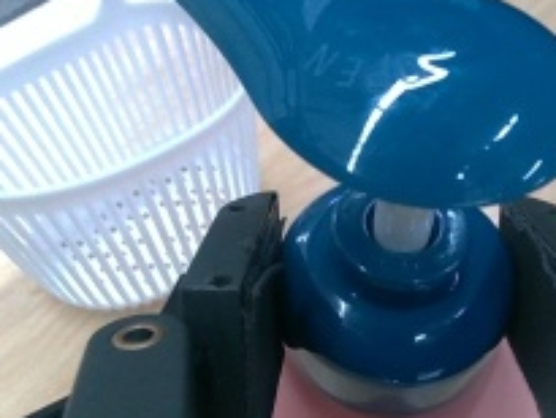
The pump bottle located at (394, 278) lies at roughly 79 mm from the camera.
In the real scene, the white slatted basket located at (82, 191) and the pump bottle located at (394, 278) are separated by 169 mm, point to point.
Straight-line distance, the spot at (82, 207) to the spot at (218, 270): 163 mm.
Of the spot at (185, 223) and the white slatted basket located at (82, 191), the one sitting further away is the spot at (185, 223).
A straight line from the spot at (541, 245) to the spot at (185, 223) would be 197 mm long.
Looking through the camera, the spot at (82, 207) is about 232 mm away.
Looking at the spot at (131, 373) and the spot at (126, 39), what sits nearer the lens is the spot at (131, 373).
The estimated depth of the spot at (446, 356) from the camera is 81 mm.
